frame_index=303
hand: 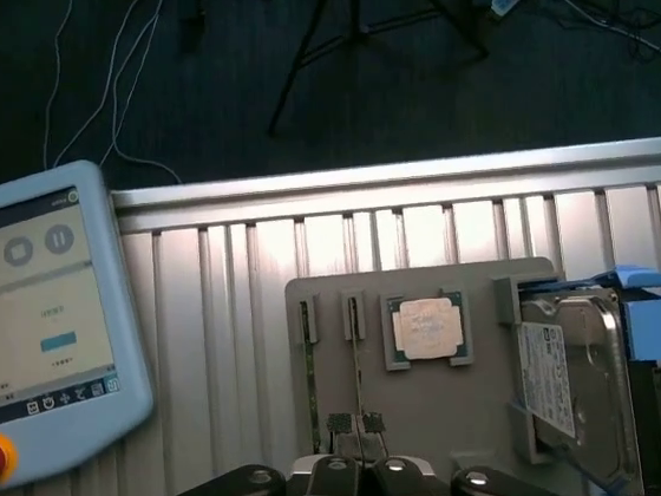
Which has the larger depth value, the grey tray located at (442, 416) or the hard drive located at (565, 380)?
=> the grey tray
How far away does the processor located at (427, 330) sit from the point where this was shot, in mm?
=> 342 millimetres
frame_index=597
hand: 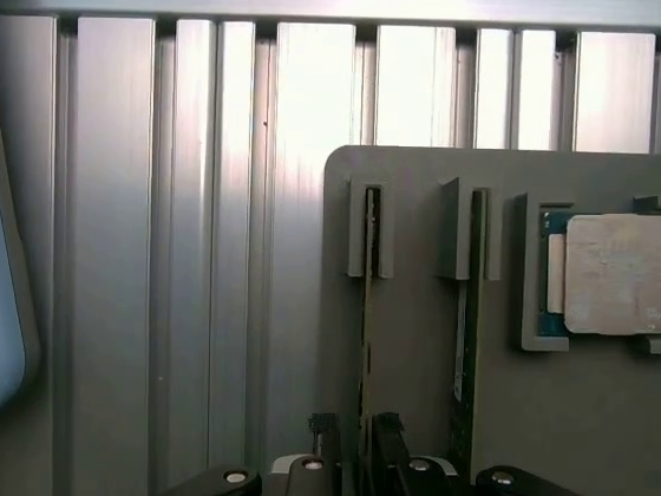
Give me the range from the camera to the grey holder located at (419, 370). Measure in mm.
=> 179 millimetres
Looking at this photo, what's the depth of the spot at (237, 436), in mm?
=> 184 millimetres
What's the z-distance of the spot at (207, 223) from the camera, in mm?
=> 187 millimetres
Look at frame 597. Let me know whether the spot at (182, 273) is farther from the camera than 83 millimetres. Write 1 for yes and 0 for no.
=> 1
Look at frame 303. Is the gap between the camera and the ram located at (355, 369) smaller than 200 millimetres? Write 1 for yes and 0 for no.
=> 0
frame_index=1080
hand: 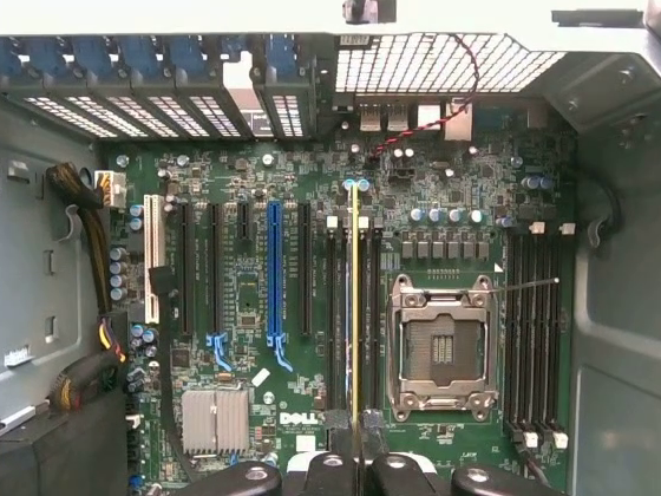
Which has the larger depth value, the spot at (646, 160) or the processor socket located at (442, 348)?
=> the processor socket located at (442, 348)
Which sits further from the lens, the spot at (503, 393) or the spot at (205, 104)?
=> the spot at (503, 393)
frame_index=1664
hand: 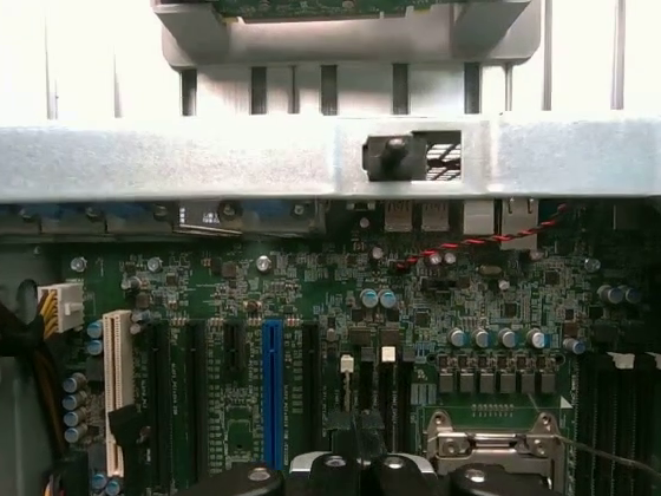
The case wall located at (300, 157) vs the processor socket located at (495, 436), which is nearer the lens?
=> the case wall
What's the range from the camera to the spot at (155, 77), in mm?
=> 263 millimetres
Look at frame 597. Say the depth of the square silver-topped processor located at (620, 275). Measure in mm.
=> 167 millimetres
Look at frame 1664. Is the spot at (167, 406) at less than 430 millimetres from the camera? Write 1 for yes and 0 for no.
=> 1
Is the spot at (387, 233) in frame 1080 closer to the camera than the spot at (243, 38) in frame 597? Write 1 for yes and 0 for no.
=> 0
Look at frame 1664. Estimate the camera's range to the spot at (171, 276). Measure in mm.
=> 245 millimetres
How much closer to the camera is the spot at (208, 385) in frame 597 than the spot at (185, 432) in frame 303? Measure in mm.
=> 176 millimetres
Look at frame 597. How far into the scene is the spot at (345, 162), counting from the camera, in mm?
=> 182 millimetres
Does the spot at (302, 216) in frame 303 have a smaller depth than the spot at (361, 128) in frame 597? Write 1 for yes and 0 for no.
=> 0
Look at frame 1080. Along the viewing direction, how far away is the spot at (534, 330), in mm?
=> 323 millimetres
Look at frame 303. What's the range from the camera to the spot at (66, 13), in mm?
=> 1380 millimetres
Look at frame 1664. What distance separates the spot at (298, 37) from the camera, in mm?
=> 256 millimetres
